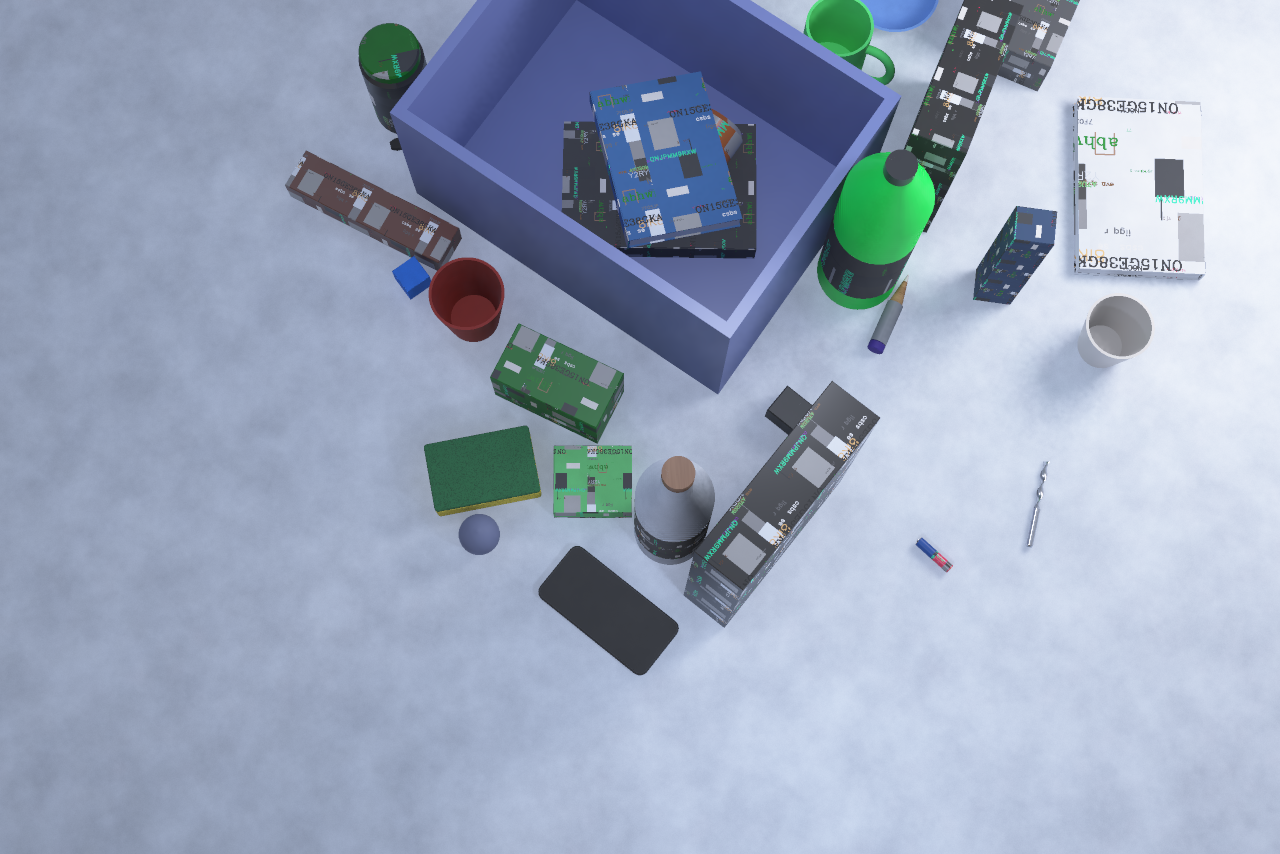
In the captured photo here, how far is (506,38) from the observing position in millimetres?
1802

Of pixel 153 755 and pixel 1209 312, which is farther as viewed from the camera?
pixel 1209 312

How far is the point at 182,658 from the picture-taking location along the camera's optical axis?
5.801ft

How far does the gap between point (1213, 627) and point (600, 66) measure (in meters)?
0.895

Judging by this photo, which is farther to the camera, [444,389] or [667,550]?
[444,389]

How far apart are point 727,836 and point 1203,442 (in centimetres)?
65.5

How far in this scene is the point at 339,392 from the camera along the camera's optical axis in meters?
1.832

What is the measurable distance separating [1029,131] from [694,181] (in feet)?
1.364

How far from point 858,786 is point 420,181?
30.74 inches

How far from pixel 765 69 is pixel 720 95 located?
0.130 m

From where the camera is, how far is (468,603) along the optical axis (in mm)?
1783

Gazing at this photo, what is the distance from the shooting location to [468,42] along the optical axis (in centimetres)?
170.9

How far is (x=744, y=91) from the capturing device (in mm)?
1867

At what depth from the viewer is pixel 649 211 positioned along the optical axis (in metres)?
1.735

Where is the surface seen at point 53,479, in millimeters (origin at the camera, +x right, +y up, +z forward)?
(-619, -55, 1809)

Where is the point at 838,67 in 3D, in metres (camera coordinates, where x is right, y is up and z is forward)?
(0.195, 0.353, 1.683)

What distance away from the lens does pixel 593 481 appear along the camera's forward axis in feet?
5.847

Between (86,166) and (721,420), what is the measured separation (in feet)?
2.470

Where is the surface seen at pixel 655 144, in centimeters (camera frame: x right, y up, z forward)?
(1.6, 29.0, 176.0)

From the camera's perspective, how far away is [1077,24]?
1.934 m
